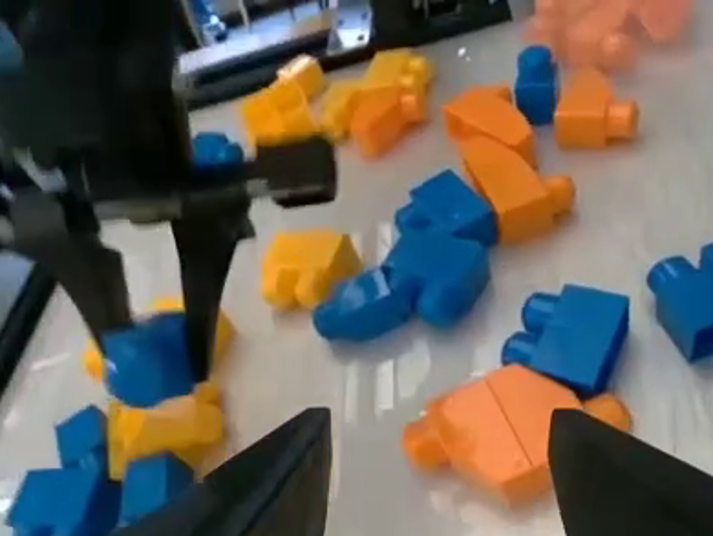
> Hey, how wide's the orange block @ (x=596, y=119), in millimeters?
About 58mm.
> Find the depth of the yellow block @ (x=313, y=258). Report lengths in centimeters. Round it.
About 44cm.
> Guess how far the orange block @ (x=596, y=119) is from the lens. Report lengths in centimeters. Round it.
About 44cm.
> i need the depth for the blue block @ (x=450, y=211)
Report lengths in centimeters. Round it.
About 43cm.
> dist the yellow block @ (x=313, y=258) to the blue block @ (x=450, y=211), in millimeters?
About 106mm.
